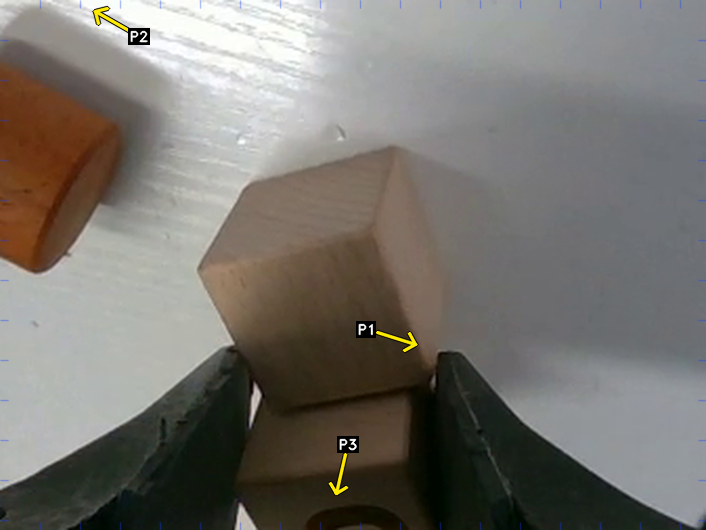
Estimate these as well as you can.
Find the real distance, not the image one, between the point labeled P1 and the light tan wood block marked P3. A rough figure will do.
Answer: 3 cm
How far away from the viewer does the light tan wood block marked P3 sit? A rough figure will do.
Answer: 13 cm
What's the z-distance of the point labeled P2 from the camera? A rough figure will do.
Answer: 14 cm
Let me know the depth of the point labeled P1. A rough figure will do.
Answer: 13 cm
